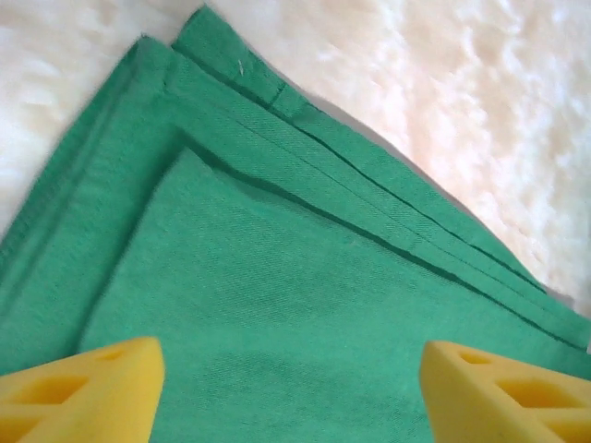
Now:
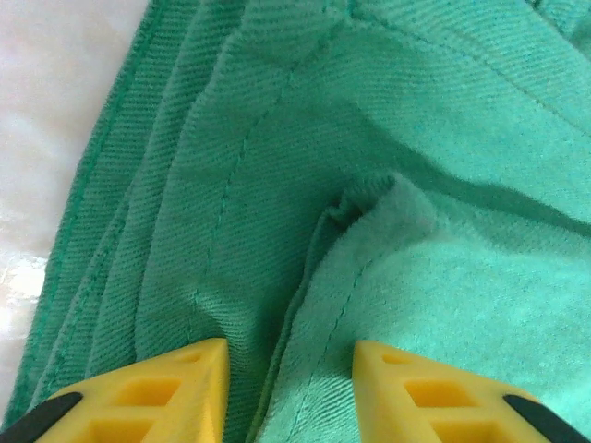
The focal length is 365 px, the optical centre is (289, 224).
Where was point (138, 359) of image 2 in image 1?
on the gripper
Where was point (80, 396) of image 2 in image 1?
on the gripper
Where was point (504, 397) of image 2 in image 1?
on the gripper
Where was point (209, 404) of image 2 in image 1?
on the gripper
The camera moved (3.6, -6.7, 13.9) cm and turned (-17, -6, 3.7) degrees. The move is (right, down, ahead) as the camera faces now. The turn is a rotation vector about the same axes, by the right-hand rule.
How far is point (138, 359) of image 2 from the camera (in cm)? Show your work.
Same point in image 1: it moves with the camera, so can't triangulate
Depth by eye ≈ 8.3 cm
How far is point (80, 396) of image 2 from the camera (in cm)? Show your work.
Same point in image 1: it moves with the camera, so can't triangulate
Depth by eye ≈ 6.3 cm
